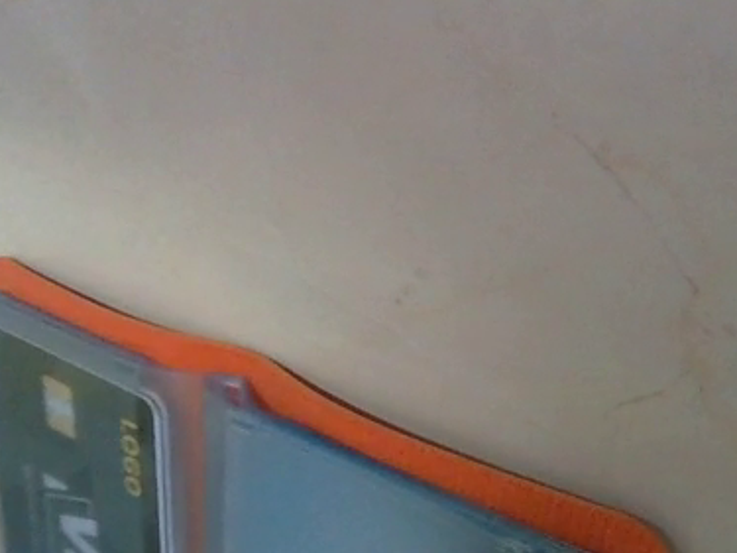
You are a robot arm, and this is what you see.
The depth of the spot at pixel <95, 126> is 14.0 centimetres.
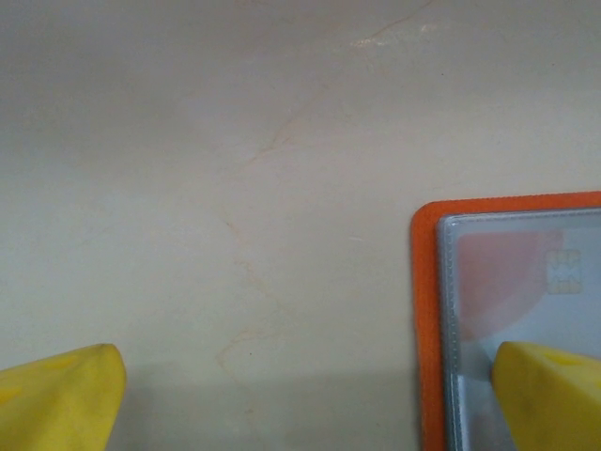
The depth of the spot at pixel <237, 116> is 10.9 centimetres.
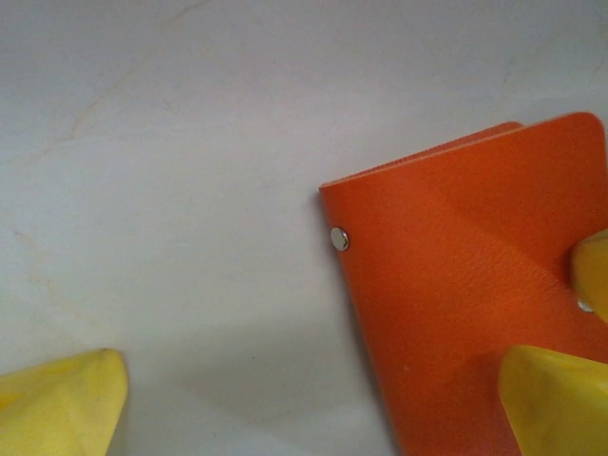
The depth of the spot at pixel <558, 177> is 9.7 centimetres.
